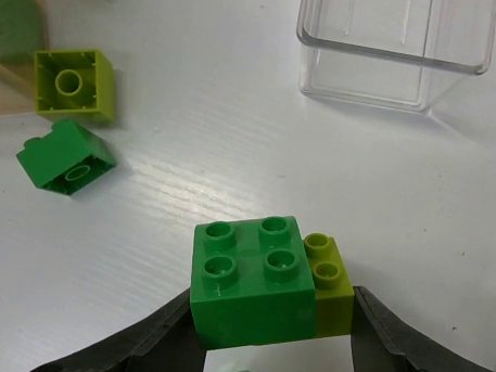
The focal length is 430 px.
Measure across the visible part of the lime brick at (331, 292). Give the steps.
Real size ≈ 3.5 cm
Opposite edges: (324, 234), (337, 334)
Apparent size = √((337 - 324)² + (334 - 234)²) = 101 px
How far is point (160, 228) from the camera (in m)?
0.23
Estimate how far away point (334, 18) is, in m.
0.24
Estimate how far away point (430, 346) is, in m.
0.09
